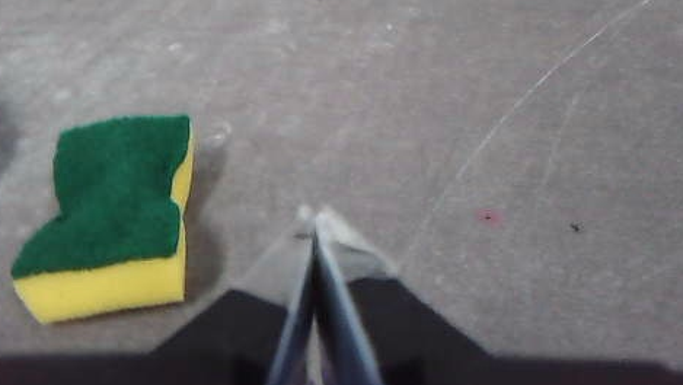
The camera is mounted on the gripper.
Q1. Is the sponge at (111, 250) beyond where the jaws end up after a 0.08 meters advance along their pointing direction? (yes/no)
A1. yes

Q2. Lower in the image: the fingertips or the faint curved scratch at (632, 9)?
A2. the fingertips

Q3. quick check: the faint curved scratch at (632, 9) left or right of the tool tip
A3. right

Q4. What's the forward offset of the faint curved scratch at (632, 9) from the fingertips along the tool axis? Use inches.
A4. roughly 13.3 inches

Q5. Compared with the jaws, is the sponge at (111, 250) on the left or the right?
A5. left

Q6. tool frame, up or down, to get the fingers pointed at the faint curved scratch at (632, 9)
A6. down

